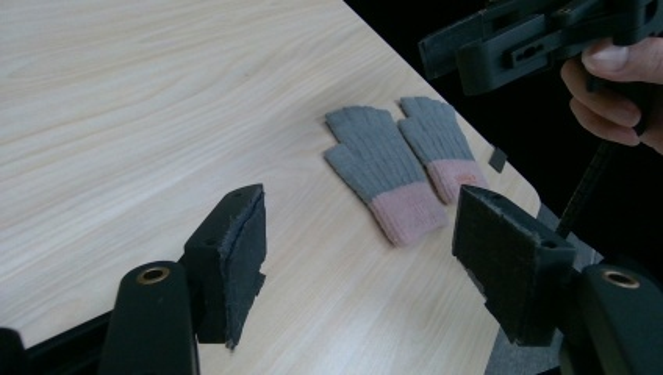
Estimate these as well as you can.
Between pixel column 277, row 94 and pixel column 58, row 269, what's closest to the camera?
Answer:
pixel column 58, row 269
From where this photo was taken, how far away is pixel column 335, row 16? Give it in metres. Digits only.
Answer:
0.466
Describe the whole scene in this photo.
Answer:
A pair of grey gloves with pink cuffs lies on a light wood-grain table. Black gripper jaws reach in from the bottom of the view, and at the upper right a person's hand holds another black device. The area beyond the table is mostly dark.
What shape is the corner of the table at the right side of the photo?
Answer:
Rounded
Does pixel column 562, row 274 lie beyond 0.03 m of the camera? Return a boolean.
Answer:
true
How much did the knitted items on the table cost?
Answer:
The photo can't tell that
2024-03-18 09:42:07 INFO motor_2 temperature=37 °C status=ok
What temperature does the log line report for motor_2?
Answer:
37 °C
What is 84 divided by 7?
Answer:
12
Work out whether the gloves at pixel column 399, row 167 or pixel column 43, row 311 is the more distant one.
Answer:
gloves at pixel column 399, row 167
